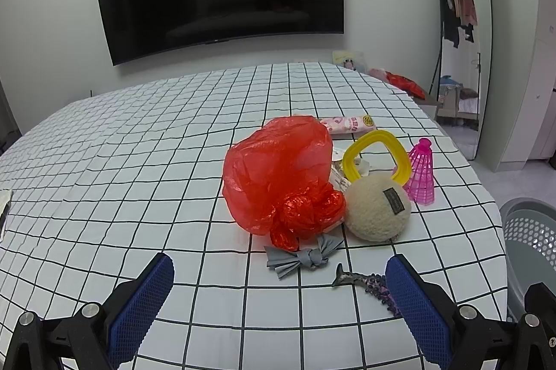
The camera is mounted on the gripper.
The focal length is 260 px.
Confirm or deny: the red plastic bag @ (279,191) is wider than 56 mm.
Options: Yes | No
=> Yes
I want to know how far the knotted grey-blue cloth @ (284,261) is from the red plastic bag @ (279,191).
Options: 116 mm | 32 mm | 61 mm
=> 61 mm
